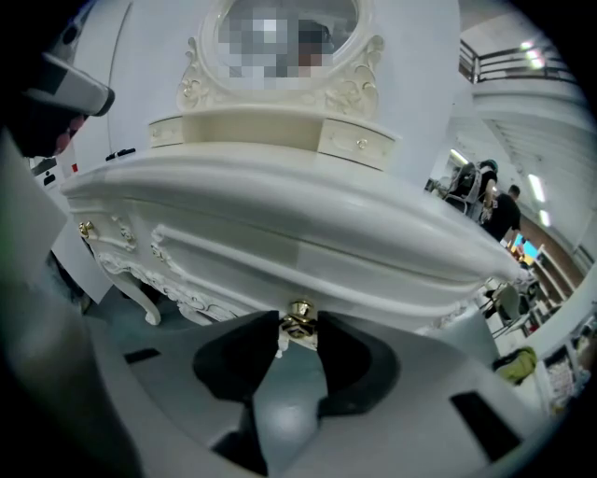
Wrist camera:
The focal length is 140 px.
- In three-dimensional space, how far apart are point column 347, row 149 and the brass drawer knob located at column 299, row 321 in inches? Just the number.
= 12.8
- What's nearer the camera in this picture, point column 358, row 153 or point column 289, row 139?
= point column 358, row 153
- Taking depth into account, what's the distance between point column 289, row 139 and point column 358, row 232 in inches? Just the number.
= 15.8
- Estimate the distance from the camera to the brass drawer knob located at column 299, row 321. I need it in inches. Just the number.
= 3.8
- Which is nearest the camera out of point column 396, row 163 and point column 319, row 299?
= point column 319, row 299
- Which is farther away in this picture, point column 358, row 232 or point column 323, row 302?
= point column 323, row 302
